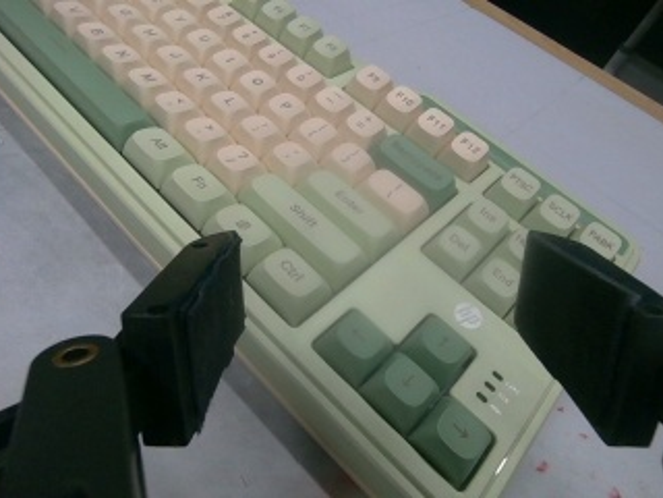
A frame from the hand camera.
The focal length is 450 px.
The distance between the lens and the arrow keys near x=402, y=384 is 0.127 m.
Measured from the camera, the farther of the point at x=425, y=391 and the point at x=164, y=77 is the point at x=164, y=77.
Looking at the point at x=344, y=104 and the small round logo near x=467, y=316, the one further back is the point at x=344, y=104.
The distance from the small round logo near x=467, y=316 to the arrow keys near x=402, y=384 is 0.040 m.
